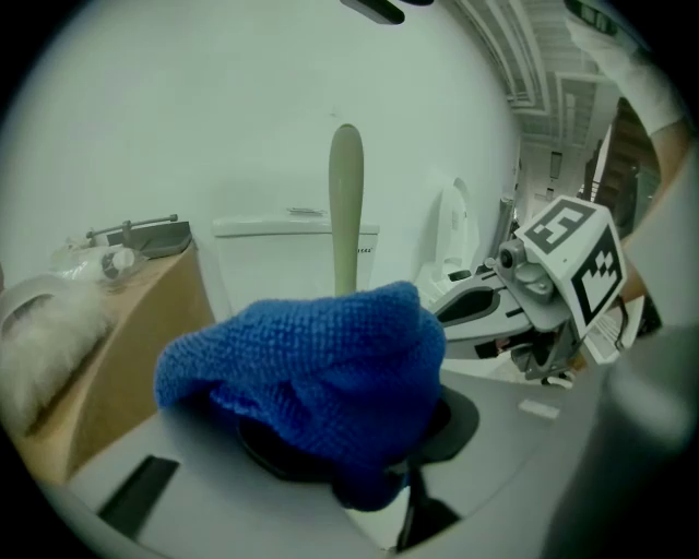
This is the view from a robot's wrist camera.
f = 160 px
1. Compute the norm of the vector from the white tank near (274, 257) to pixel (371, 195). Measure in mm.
472
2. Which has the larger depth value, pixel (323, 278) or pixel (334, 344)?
pixel (323, 278)
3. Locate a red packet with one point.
no red packet visible
